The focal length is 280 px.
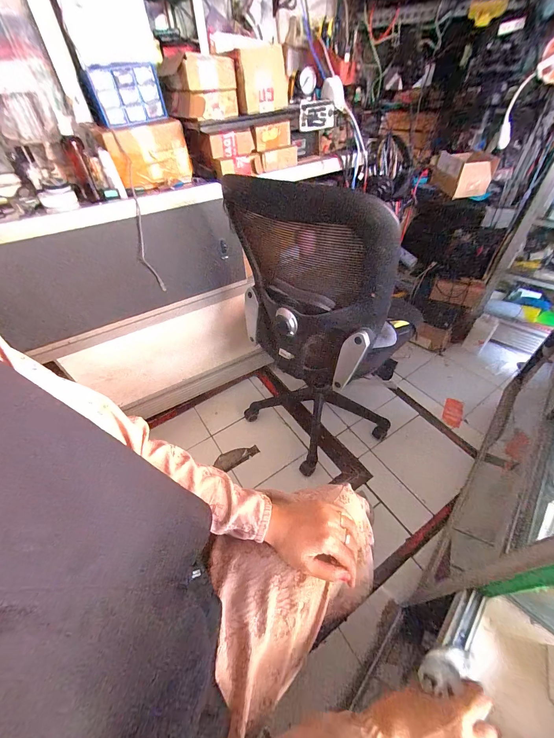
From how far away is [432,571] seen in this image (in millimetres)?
851

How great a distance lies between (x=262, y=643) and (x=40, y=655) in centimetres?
28.5

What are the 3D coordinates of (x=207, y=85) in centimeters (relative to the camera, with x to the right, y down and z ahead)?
(-17.8, -73.4, 73.3)

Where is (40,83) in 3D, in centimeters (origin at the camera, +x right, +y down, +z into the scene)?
(-58.5, -70.8, 70.2)

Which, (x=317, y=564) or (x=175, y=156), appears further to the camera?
(x=175, y=156)

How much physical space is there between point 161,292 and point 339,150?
0.842 m

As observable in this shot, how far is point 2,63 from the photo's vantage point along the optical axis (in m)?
0.666

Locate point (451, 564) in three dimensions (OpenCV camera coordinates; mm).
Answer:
(525, 588, 851)

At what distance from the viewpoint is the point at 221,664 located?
322mm

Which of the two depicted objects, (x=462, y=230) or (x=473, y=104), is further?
(x=462, y=230)

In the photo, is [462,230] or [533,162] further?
[462,230]

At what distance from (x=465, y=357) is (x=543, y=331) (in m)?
0.355

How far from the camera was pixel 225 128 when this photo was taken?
2.558ft

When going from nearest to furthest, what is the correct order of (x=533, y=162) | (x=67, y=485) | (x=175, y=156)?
(x=67, y=485) → (x=175, y=156) → (x=533, y=162)

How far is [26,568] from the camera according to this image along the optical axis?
0.474 feet

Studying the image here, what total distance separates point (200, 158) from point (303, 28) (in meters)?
0.770

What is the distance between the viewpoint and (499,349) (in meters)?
1.501

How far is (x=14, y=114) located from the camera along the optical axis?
0.711 m

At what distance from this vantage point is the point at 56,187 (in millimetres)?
750

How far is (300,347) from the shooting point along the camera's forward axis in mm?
870

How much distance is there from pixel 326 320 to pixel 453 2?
110.8 cm

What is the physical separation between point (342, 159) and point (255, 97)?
0.365 metres

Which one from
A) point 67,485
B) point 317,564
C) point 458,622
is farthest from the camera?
point 458,622
